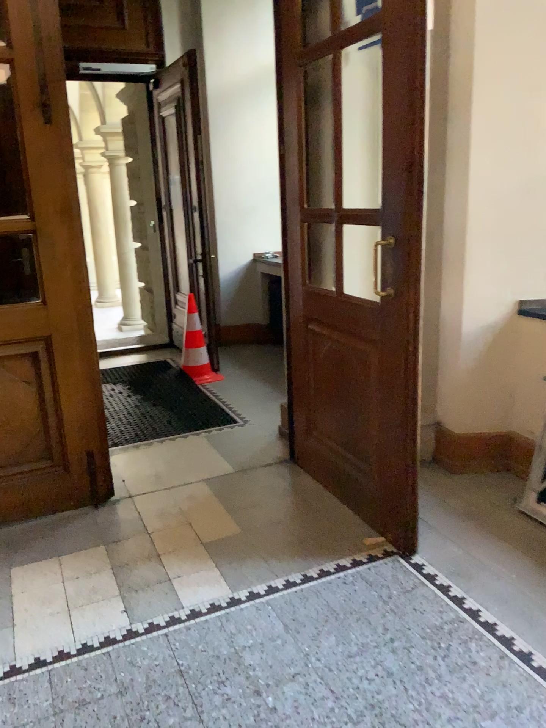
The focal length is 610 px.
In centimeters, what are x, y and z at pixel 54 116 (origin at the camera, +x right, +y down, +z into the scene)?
(-93, -103, 260)

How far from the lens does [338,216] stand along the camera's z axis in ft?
9.12

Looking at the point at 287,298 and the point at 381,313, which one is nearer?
the point at 381,313

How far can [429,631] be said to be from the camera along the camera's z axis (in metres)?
2.12

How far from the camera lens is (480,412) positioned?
10.8 feet

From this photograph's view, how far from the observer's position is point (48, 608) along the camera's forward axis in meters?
2.32

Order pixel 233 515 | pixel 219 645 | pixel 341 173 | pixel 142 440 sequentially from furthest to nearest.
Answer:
1. pixel 142 440
2. pixel 341 173
3. pixel 233 515
4. pixel 219 645

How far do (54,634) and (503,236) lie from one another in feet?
8.71

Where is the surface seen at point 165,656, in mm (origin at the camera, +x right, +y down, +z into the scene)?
(-363, 1021, 2059)

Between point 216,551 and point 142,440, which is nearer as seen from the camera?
point 216,551

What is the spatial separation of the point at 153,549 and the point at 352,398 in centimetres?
113

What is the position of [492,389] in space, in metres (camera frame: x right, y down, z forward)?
(1.18, 0.18, 3.25)

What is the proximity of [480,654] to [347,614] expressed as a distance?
47 cm

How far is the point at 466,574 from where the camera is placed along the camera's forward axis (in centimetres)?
243

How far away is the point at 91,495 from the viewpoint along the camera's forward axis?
10.1 ft

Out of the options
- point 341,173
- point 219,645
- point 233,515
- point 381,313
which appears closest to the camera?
point 219,645

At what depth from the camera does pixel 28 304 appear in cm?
278

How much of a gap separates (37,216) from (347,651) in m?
2.16

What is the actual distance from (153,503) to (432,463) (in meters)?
1.53

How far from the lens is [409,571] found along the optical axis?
246 centimetres

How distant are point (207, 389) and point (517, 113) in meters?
3.02

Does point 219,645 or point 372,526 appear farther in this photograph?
point 372,526

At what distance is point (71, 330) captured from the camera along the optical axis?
2.86 m
